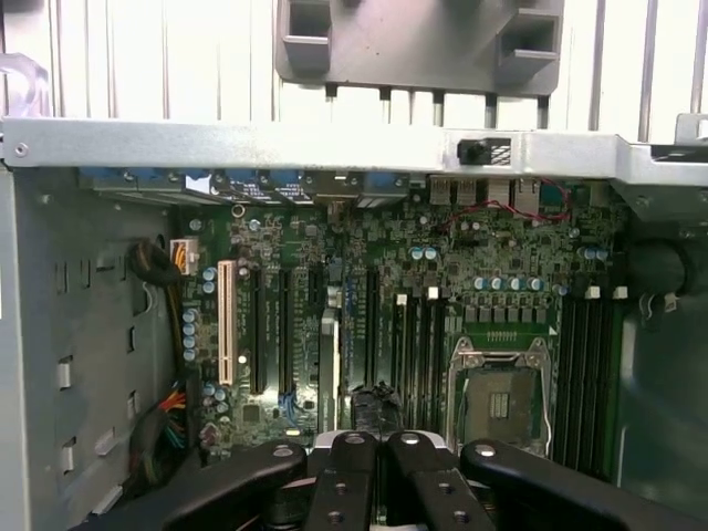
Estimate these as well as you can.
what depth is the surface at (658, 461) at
28.4 centimeters.
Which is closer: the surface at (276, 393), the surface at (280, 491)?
The surface at (280, 491).
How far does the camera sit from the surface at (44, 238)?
17.6 centimeters.
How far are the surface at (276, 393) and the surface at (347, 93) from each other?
22.6 centimeters.
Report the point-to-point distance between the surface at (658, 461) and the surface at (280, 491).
30.0 centimeters.
